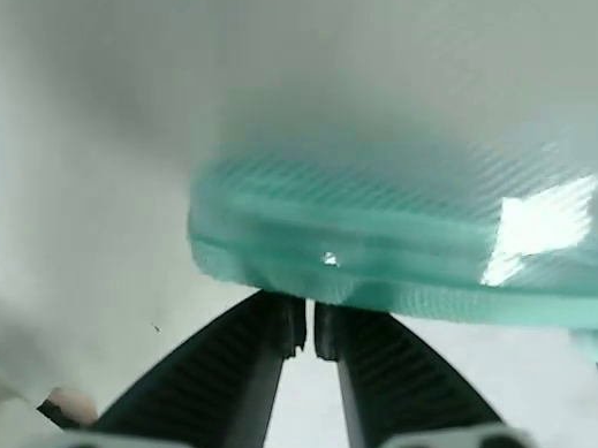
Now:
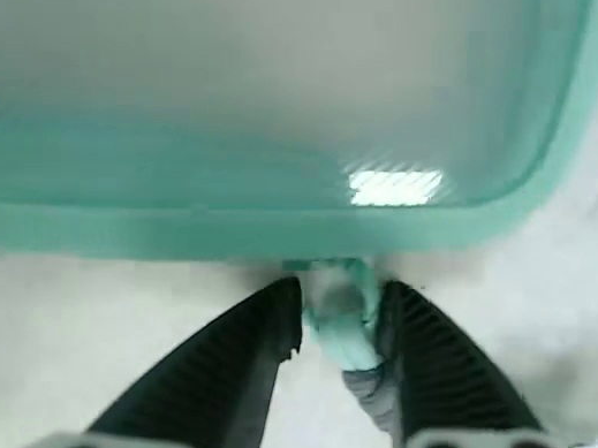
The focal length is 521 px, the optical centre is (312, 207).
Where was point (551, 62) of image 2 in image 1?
out of view
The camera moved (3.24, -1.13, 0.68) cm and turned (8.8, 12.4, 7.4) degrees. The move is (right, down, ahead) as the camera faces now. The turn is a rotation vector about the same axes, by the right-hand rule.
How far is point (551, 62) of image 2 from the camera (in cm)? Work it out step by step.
Match in image 1: out of view, so can't triangulate
Depth ~ 12.1 cm
